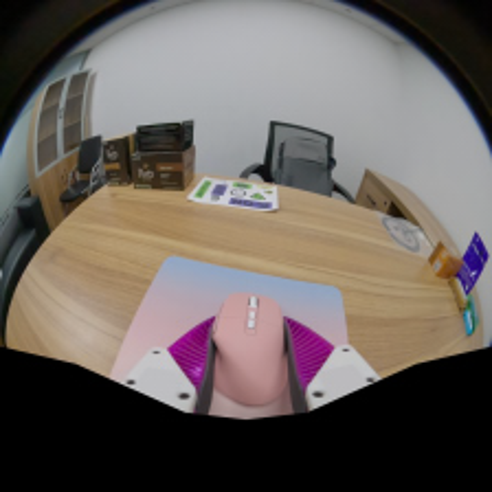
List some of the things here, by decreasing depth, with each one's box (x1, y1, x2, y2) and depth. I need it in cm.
- black mesh office chair: [239, 121, 354, 202], 97.0 cm
- sticker sheet: [189, 178, 279, 211], 45.3 cm
- brown cardboard box: [132, 145, 195, 191], 41.3 cm
- brown cardboard box: [103, 134, 134, 187], 38.6 cm
- black box: [136, 121, 193, 152], 36.7 cm
- pink blue mouse pad: [110, 257, 347, 417], 23.2 cm

